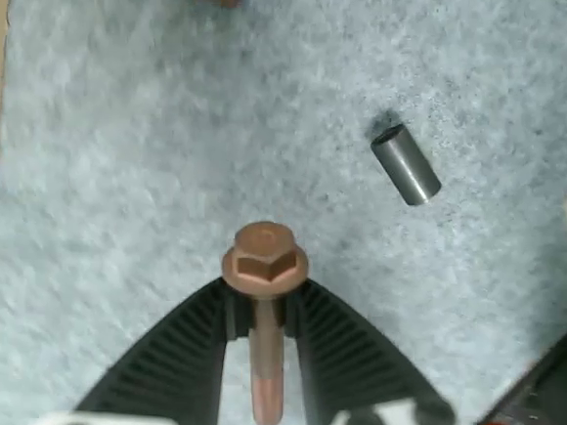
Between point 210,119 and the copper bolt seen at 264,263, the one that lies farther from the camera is point 210,119.
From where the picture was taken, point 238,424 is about ten inches away.
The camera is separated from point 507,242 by nine inches.
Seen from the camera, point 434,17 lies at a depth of seven inches.
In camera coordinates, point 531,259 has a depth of nine inches.
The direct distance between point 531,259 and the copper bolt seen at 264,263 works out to seven inches.
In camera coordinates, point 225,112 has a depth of eight inches.
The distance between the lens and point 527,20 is seven inches.
